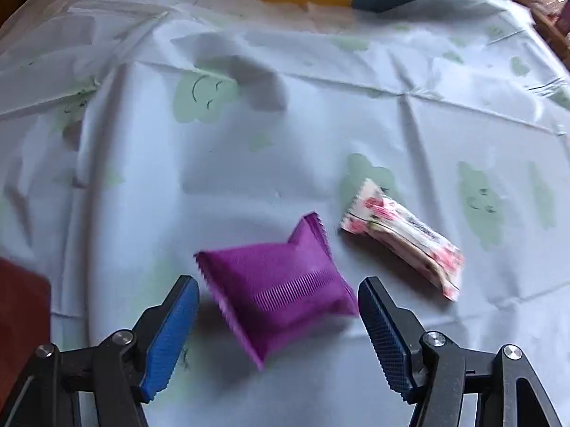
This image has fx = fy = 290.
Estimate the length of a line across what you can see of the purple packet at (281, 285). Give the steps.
Actual size: about 5.3 cm
Edge pixels: (221, 314), (333, 262)
Size in pixels = sqrt((333 - 221)^2 + (314 - 262)^2) = 123 px
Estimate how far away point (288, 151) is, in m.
0.167
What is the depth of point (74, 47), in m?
0.226
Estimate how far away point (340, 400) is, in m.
0.116
